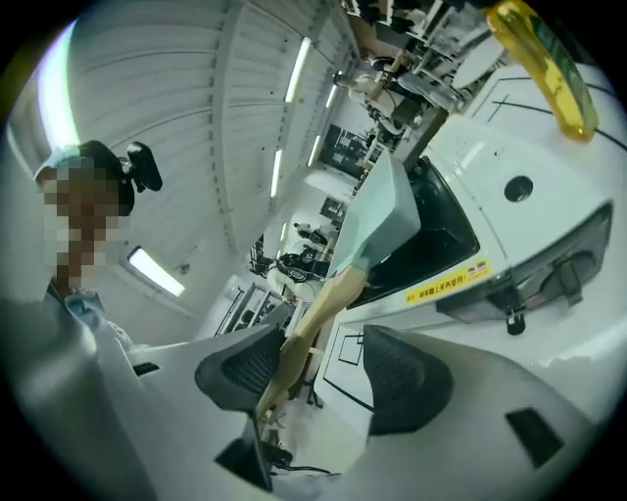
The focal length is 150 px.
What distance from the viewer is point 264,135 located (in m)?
2.70

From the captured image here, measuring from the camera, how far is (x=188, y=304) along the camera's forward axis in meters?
2.69

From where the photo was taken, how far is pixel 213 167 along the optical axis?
197.0cm

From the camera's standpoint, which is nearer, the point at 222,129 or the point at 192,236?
the point at 222,129

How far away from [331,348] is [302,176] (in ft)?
18.89

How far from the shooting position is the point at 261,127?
96.26 inches

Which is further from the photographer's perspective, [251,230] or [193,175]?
[251,230]

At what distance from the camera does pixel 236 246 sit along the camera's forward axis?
362.8 centimetres

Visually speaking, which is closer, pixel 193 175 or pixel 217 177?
pixel 193 175

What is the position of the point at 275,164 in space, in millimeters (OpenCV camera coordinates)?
(-937, -2013, 3085)

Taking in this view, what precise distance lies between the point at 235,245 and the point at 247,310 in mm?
1688

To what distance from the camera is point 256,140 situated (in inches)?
101.22

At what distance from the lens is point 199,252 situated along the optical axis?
2585 millimetres

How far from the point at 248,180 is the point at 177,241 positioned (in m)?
2.04

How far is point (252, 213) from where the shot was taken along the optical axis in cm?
411.8

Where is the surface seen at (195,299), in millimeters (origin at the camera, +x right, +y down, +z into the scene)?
(-2928, 1169, 2922)

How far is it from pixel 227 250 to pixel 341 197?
13.691 feet
